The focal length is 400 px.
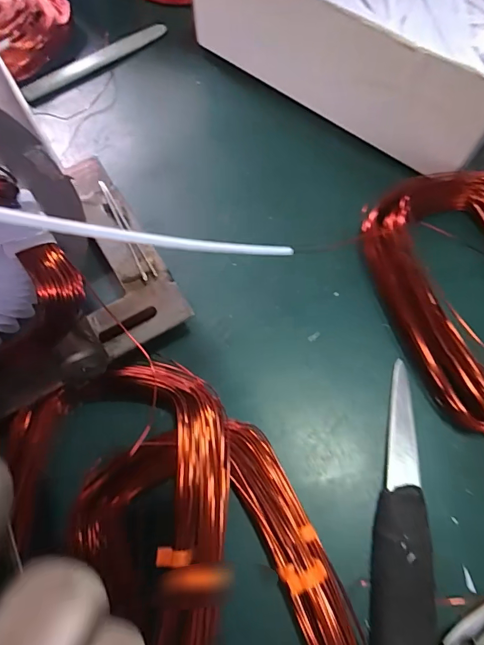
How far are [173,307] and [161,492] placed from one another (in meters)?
0.10

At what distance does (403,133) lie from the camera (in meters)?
0.28

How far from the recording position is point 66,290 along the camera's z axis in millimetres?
168

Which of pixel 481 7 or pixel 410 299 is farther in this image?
pixel 481 7

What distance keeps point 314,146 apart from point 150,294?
18.8cm

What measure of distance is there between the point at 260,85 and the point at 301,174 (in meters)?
0.09

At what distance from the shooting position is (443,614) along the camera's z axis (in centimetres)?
19.2

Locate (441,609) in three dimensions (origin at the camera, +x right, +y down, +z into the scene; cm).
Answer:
(10.2, 14.6, 19.4)

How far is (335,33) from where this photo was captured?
263 millimetres

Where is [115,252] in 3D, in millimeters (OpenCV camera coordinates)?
(-75, -41, 245)

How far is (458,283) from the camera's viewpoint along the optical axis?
0.861ft

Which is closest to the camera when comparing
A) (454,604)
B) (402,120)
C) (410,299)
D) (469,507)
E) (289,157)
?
(454,604)

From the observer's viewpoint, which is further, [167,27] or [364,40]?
[167,27]

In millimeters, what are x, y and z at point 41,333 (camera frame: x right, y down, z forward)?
(-86, 6, 177)

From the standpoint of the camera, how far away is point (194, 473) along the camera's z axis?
0.21m

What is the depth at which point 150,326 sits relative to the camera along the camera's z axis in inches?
8.98

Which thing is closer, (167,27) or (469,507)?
(469,507)

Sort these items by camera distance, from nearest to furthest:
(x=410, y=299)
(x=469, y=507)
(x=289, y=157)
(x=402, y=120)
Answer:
1. (x=469, y=507)
2. (x=410, y=299)
3. (x=402, y=120)
4. (x=289, y=157)

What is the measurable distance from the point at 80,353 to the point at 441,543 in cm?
21.5

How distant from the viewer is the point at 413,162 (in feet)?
0.96

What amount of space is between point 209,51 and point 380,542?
387 millimetres

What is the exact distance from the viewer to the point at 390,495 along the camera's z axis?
0.21 m

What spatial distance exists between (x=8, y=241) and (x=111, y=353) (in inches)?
3.44
